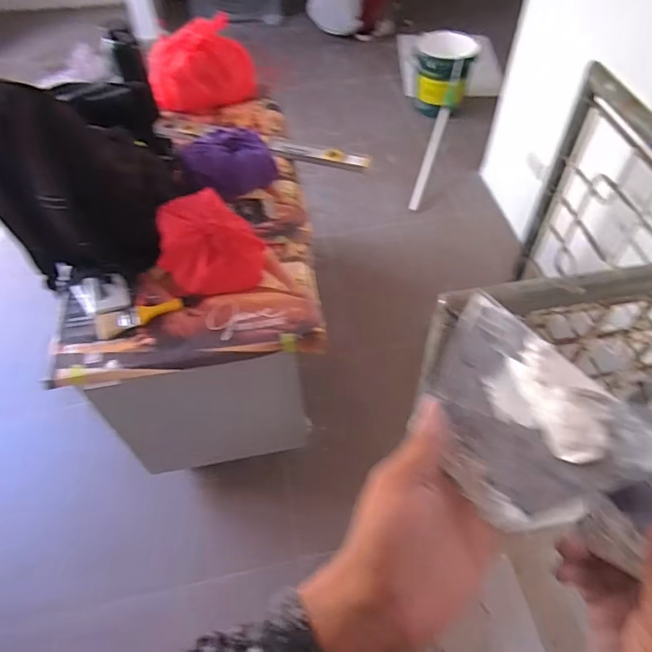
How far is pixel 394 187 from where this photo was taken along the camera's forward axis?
2399 mm

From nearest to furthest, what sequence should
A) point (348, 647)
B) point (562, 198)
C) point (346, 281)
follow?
point (348, 647), point (562, 198), point (346, 281)

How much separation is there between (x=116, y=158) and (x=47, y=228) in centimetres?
24.9

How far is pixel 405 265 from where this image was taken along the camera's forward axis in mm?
2171

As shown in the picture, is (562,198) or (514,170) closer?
(562,198)

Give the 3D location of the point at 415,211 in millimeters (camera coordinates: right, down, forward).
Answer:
(422, -540, 2325)

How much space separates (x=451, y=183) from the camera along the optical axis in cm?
242.4

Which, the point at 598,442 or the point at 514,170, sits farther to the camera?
the point at 514,170

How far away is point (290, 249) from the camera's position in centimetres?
121.7

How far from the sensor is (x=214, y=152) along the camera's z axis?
124.3 centimetres

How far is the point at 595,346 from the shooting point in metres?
1.365

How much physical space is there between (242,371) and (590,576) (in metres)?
1.346

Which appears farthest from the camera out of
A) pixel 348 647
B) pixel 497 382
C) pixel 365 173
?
pixel 365 173

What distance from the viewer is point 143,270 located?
3.708 feet

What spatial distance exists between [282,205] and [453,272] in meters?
1.058

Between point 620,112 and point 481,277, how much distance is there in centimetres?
101.6

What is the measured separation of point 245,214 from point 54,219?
434 mm

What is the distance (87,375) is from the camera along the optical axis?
3.413 feet

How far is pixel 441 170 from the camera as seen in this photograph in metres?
2.446

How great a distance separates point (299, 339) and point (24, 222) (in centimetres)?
62.1

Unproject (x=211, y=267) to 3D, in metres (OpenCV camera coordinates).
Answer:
(-0.231, -0.120, 1.024)

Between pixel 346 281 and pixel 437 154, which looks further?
pixel 437 154

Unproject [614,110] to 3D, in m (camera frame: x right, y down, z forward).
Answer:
(0.689, -0.514, 1.155)
